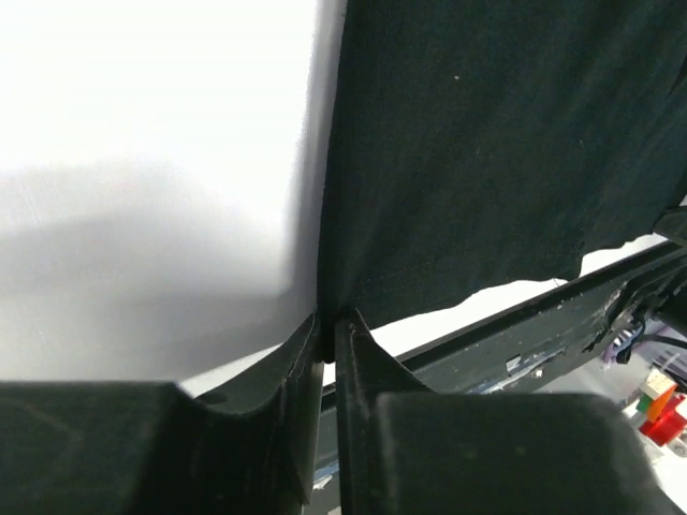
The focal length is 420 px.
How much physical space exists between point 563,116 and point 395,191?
78 millimetres

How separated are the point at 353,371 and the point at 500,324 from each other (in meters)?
0.174

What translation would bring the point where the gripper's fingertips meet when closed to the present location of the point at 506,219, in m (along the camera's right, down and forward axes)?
(0.073, -0.037, 0.025)

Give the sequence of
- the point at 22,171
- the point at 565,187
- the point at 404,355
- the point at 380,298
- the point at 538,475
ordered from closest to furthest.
the point at 538,475 → the point at 22,171 → the point at 380,298 → the point at 565,187 → the point at 404,355

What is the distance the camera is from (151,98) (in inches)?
3.26

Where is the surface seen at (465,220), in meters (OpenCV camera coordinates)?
(0.045, -0.016, 0.159)

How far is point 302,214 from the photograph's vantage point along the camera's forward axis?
120 millimetres

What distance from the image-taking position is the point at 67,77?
7.4 cm

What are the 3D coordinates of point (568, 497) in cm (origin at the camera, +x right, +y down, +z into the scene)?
(1.5, 1.6, 2.9)

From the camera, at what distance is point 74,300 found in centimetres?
9.9

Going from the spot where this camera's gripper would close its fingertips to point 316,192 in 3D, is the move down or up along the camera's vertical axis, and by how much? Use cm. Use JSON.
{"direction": "up", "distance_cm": 3.8}

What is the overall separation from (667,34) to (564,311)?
16.4 centimetres

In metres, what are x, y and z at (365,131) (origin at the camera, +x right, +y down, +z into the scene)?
(0.005, -0.035, 0.112)

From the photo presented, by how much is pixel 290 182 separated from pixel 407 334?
0.356 feet

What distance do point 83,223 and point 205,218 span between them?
2.6 cm

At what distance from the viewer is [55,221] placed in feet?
0.282

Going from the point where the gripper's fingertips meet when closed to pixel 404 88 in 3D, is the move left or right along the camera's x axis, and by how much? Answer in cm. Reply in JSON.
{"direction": "right", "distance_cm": 2.2}

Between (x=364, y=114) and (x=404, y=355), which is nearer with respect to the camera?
(x=364, y=114)

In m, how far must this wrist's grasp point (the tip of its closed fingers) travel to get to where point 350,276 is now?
0.018

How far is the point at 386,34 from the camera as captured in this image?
0.099 meters

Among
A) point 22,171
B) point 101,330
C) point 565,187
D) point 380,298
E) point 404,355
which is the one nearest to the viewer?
point 22,171

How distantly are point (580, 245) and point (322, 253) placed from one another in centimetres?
16.0

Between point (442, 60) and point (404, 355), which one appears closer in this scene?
point (442, 60)

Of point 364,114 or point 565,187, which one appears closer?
point 364,114

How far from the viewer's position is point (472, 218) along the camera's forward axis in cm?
16.1

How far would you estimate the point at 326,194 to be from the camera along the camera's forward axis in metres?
0.121

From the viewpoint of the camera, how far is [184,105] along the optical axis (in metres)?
0.087
